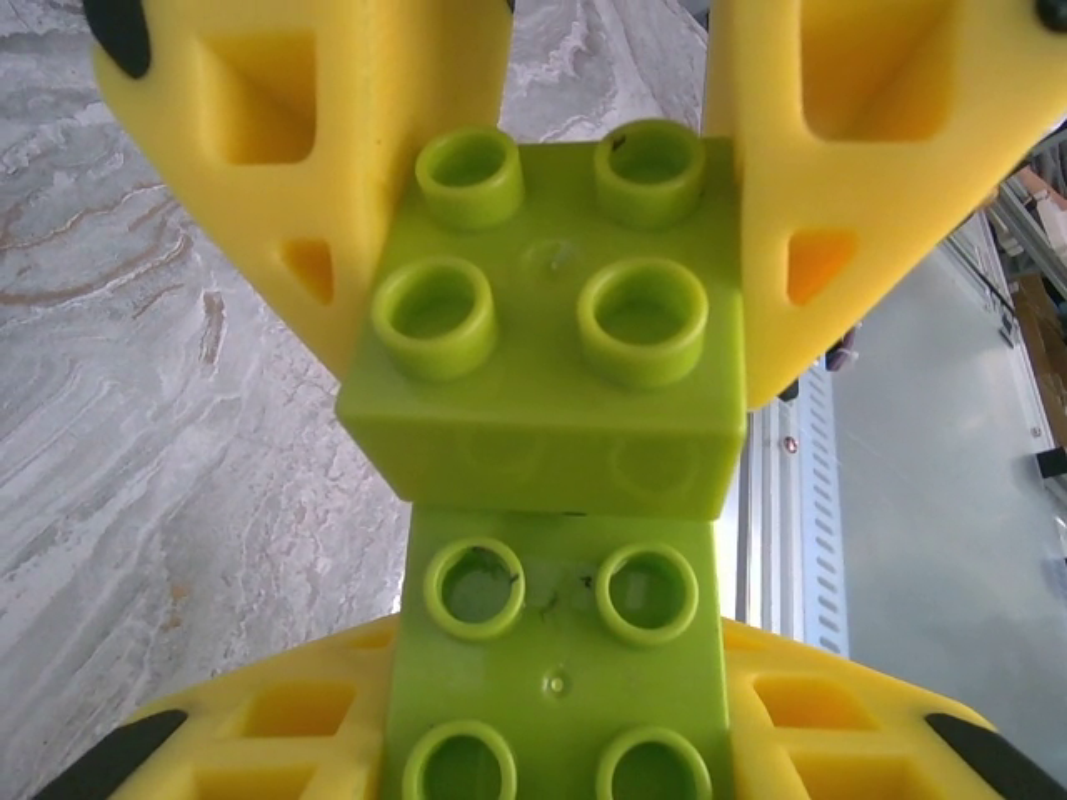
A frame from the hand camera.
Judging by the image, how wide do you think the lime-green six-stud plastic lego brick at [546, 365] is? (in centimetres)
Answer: 2.9 cm
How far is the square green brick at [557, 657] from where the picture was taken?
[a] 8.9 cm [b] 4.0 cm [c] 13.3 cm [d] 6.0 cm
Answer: d
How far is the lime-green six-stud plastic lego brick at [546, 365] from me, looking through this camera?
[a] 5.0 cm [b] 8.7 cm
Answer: a
